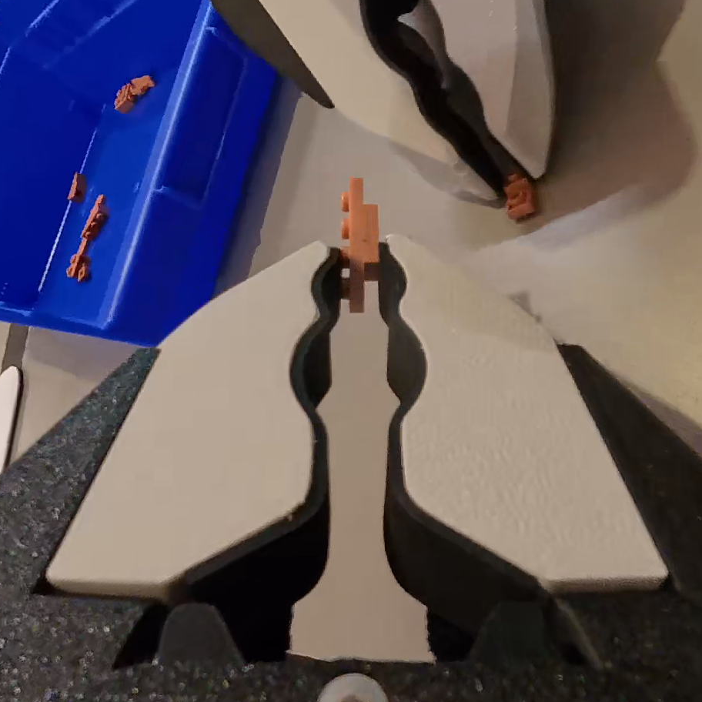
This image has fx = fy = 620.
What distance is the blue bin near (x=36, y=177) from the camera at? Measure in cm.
47.4 cm.
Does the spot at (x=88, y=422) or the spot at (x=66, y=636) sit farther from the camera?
I'd go with the spot at (x=88, y=422).
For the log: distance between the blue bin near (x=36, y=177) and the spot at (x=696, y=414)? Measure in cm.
Best guess: 49.0 cm.
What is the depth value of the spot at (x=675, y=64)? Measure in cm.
I'd say 15.5 cm.
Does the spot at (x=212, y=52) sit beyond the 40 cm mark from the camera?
No
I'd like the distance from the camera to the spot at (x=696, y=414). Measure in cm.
I'd say 13.5 cm.
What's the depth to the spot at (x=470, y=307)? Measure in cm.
Approximately 10.3 cm.
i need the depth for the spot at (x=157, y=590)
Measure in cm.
About 6.6 cm from the camera.
